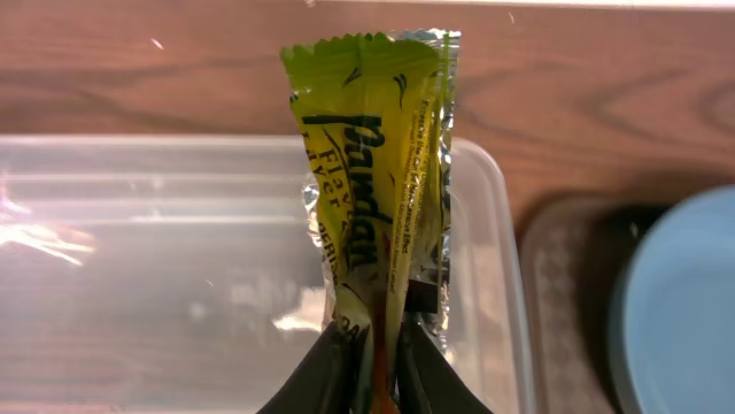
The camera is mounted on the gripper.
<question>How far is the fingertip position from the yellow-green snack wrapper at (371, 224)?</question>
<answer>0.033 metres from the fingertips.</answer>
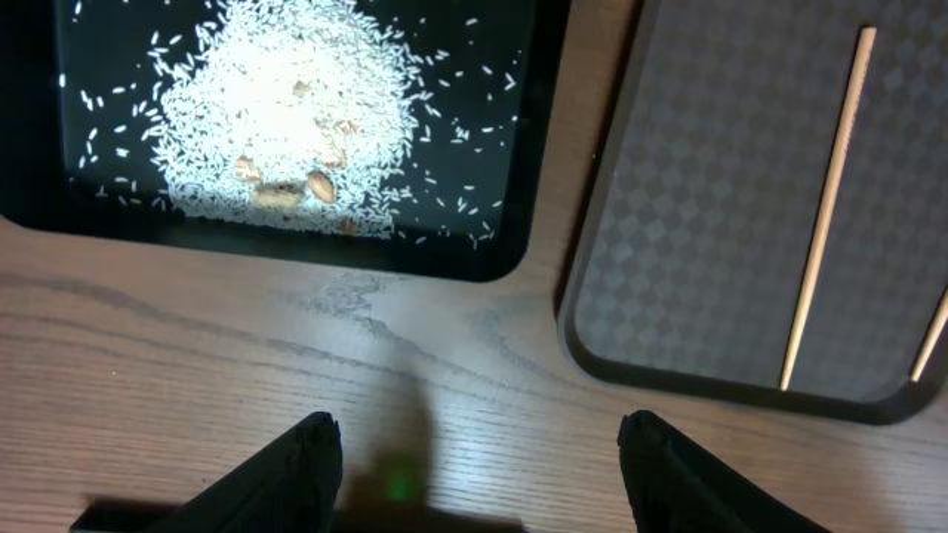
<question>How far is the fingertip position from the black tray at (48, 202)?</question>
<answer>0.287 metres from the fingertips.</answer>
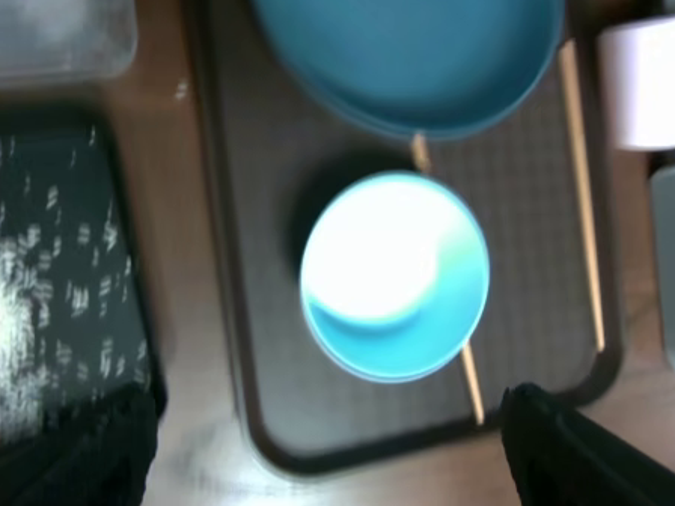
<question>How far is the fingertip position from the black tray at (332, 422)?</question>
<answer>0.250 metres from the fingertips.</answer>
